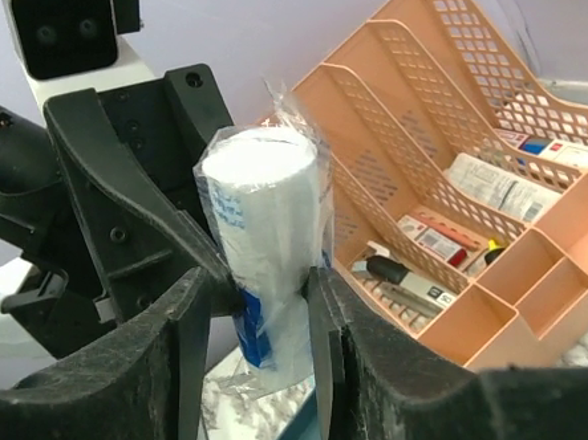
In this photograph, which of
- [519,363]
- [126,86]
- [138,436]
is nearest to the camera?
[138,436]

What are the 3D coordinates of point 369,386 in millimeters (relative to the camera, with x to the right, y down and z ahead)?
(9, 21, 66)

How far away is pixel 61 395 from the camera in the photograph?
0.062 meters

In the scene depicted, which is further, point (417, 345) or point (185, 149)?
point (185, 149)

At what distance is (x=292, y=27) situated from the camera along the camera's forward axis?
0.712 metres

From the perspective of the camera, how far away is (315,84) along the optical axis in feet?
2.160

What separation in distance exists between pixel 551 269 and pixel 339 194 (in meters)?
0.298

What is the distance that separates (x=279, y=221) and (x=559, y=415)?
0.100 metres

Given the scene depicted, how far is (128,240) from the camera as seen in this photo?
21.1cm

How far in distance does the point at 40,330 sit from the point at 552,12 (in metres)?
0.732

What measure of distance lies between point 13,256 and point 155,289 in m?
0.575

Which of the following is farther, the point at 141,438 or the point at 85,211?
the point at 85,211

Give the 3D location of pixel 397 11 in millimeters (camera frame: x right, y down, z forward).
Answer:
(132, -267, 662)

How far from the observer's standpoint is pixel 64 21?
219 mm

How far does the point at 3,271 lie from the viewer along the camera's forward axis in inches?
14.30

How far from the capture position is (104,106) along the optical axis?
222 mm

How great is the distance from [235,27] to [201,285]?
0.624 m

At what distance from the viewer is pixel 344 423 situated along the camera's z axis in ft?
0.288

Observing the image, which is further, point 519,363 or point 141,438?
point 519,363

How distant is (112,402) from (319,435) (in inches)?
22.68

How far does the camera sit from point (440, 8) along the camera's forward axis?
661 mm

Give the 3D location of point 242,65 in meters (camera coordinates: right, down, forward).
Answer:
(-0.071, -0.212, 0.711)

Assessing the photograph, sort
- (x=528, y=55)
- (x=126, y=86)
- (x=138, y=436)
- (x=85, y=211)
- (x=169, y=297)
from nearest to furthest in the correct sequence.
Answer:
(x=138, y=436)
(x=169, y=297)
(x=85, y=211)
(x=126, y=86)
(x=528, y=55)
